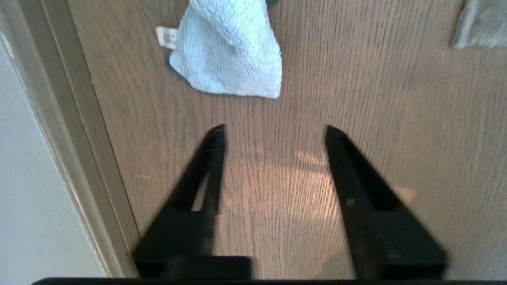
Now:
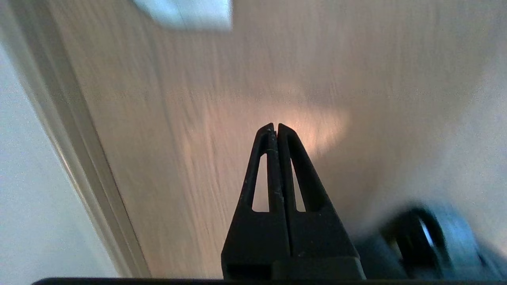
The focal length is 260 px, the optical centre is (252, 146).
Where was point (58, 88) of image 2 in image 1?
[91, 159]
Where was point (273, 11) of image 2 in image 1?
[328, 81]
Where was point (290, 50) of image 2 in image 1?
[346, 121]
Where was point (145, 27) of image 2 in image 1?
[185, 97]
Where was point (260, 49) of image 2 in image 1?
[311, 119]
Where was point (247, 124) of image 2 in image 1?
[291, 196]
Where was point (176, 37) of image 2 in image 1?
[217, 106]
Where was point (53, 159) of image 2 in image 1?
[79, 236]
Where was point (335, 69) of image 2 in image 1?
[400, 141]
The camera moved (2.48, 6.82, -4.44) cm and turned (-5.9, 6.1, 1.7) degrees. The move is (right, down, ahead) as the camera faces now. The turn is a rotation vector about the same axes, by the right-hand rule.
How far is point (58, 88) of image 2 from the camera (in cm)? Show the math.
In image 1: (91, 159)
Lens distortion: small
With the camera's turn undone = (91, 159) rotated by (5.9, -6.1, -1.7) degrees = (50, 138)
Disparity in y = 138 − 88 = 50 px
Pixels from centre = 138 − 146 = -8 px
Depth = (focal length × move down − pixels from centre × move ahead) / disparity = (260 × 6.82 − (-8) × (-4.44)) / 50 = (1773.2 − 35.52) / 50 = 1737.68 / 50 = 34.8 cm
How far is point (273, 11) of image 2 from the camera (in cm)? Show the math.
In image 1: (328, 81)
Lens distortion: small
With the camera's turn undone = (328, 81) rotated by (5.9, -6.1, -1.7) degrees = (298, 52)
Disparity in y = 52 − 11 = 41 px
Pixels from centre = 52 − 146 = -94 px
Depth = (focal length × move down − pixels from centre × move ahead) / disparity = (260 × 6.82 − (-94) × (-4.44)) / 41 = (1773.2 − 417.36) / 41 = 1355.84 / 41 = 33.1 cm
